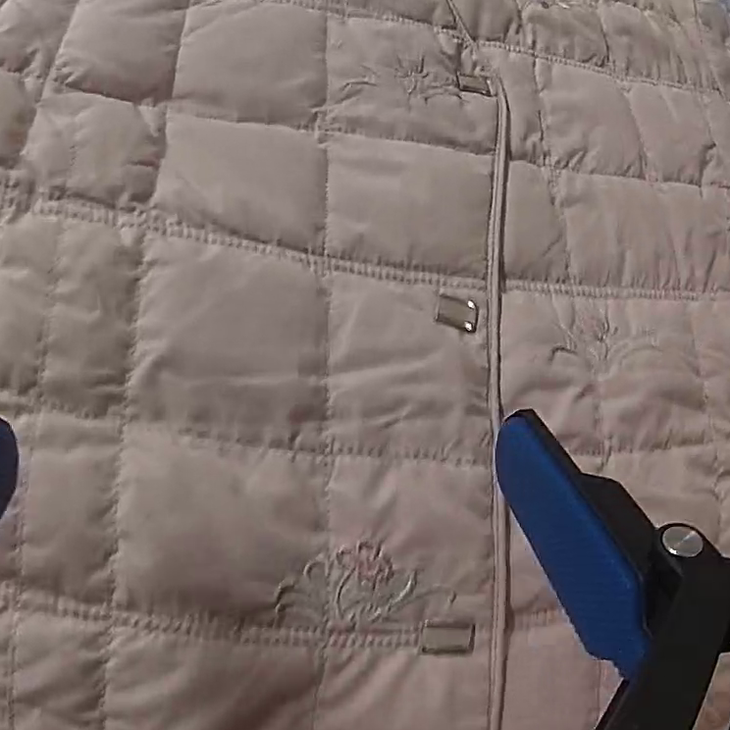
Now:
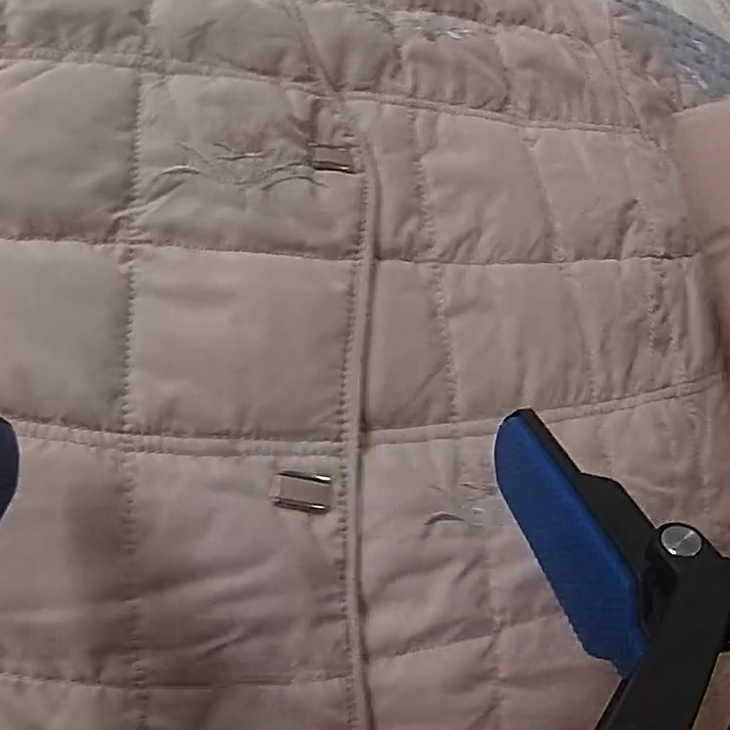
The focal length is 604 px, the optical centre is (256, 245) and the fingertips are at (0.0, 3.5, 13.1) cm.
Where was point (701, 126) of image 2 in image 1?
out of view
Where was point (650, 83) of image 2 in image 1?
[727, 55]
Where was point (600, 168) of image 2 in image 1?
[684, 116]
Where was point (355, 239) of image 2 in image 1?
[493, 141]
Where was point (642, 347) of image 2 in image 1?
[720, 255]
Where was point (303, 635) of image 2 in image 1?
[458, 420]
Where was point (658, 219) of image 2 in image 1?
out of view
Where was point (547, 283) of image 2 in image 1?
[640, 193]
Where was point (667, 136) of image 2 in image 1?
out of view
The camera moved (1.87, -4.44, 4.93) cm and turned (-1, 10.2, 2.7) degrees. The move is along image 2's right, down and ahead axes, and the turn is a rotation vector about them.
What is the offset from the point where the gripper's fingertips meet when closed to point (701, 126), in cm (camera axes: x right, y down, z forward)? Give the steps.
Same point in image 1: out of view, so can't triangulate
Depth by eye ≈ 23.5 cm
Right of the camera ≈ 22.0 cm
Down from the camera ≈ -5.9 cm
From the fingertips = (right, down, depth) − fingertips = (22.0, -5.9, 23.5) − (0.0, 3.5, 13.1) = (22.0, -9.4, 10.4) cm
Is that point where the fingertips would close? no
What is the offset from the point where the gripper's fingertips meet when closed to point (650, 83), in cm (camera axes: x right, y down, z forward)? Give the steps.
Same point in image 1: (727, 55)
Lens distortion: too large to triangulate
Depth by eye ≈ 25.6 cm
Right of the camera ≈ 20.4 cm
Down from the camera ≈ -8.4 cm
From the fingertips = (right, down, depth) − fingertips = (20.4, -8.4, 25.6) − (0.0, 3.5, 13.1) = (20.4, -11.9, 12.5) cm
Is that point where the fingertips would close? no
